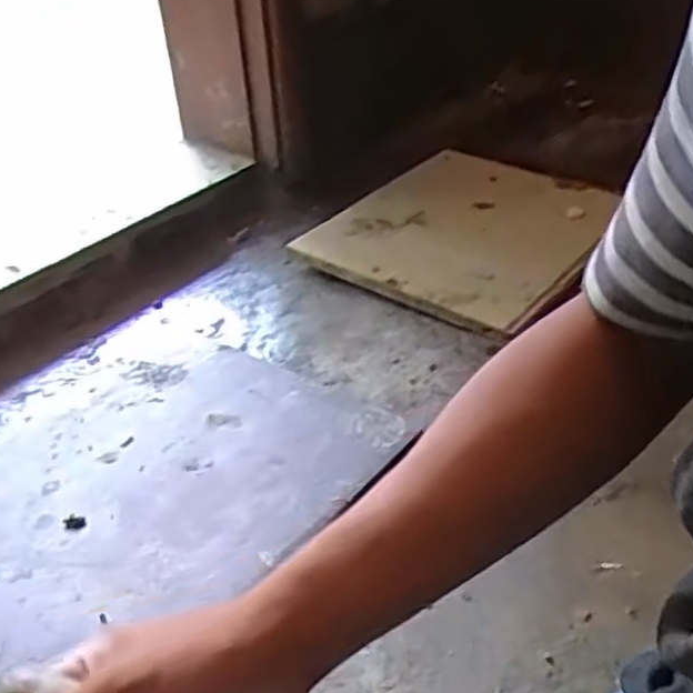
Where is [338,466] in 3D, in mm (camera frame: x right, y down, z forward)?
(-8, 117, 723)

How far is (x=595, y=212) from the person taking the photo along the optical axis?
111.5 cm

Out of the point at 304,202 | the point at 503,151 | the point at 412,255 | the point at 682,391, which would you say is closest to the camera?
the point at 682,391

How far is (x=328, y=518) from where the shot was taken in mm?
673

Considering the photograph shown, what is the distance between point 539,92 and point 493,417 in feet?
4.585

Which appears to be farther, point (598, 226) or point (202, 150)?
point (202, 150)

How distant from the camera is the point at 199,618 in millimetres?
329

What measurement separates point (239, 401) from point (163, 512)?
6.53 inches

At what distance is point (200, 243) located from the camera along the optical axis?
1.169 metres

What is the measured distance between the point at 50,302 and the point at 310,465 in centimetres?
48.1

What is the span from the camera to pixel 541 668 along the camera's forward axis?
56.7cm

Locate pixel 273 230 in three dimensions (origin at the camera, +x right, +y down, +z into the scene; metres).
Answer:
(-0.115, -0.182, 1.190)

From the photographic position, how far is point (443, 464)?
1.145ft

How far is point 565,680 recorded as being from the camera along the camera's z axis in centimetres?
55.8

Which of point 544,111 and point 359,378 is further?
point 544,111

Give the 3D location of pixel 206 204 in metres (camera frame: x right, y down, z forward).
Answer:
(-0.220, -0.221, 1.185)

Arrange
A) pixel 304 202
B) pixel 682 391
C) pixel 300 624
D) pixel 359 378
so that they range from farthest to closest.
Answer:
1. pixel 304 202
2. pixel 359 378
3. pixel 682 391
4. pixel 300 624

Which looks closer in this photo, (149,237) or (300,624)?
(300,624)

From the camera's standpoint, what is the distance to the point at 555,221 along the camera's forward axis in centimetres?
111.8

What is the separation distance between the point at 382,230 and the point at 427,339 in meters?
0.250

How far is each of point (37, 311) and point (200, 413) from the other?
33.0 centimetres

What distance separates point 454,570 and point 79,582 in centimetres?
39.7

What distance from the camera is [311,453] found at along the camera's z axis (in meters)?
0.744
